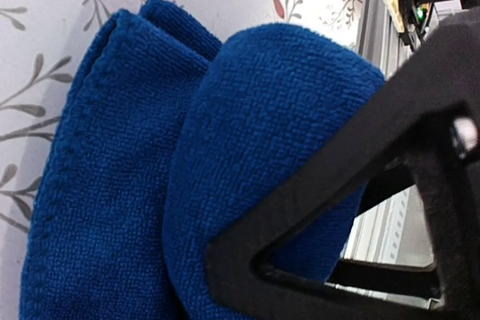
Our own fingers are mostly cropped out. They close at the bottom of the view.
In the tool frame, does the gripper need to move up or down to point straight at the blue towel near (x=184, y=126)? Shift up.
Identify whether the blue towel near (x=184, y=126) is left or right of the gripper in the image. It's left for the blue towel near (x=184, y=126).
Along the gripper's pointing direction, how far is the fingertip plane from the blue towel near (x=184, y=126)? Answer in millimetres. Approximately 7 mm.
